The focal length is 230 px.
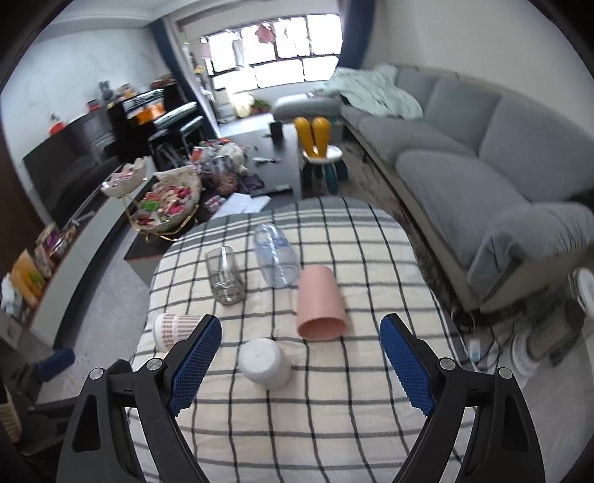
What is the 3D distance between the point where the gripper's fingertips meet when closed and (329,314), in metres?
0.177

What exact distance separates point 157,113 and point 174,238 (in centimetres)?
207.1

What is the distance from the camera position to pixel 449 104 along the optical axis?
3.647 ft

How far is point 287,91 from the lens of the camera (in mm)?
3743

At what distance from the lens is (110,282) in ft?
3.931

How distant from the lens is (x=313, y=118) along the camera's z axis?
7.012 ft

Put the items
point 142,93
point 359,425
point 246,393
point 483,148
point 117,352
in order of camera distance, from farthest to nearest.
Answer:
point 142,93 → point 483,148 → point 117,352 → point 246,393 → point 359,425

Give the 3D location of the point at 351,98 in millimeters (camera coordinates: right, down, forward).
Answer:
(484, -1500, 1777)

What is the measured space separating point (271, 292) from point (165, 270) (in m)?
0.285

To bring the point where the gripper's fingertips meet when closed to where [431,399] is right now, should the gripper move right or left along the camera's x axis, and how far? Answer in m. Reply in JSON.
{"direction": "right", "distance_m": 0.043}

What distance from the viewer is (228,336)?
1.199ft

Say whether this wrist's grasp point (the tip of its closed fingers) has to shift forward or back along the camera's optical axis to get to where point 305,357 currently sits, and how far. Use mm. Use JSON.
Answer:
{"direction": "forward", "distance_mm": 198}

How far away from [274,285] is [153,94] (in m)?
3.145

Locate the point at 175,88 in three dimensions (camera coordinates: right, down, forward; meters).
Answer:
(-1.822, -2.440, 2.301)

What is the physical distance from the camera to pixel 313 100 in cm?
208.9

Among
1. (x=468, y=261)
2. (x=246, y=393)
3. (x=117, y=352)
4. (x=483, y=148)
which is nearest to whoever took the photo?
(x=246, y=393)

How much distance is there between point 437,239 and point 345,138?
5.898 feet

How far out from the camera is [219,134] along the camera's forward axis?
297.9 centimetres

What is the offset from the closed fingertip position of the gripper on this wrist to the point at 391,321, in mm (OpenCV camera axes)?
(42, -5, -30)

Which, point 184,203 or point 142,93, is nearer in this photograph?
point 184,203

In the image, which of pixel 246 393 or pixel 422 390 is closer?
pixel 422 390

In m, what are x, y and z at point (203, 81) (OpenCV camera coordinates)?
(-1.834, -3.284, 3.121)

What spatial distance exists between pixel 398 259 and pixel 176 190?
792mm

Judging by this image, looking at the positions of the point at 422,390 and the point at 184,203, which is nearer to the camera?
the point at 422,390

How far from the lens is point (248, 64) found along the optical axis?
309.7cm

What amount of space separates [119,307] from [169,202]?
878mm

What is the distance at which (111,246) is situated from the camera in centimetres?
142.5
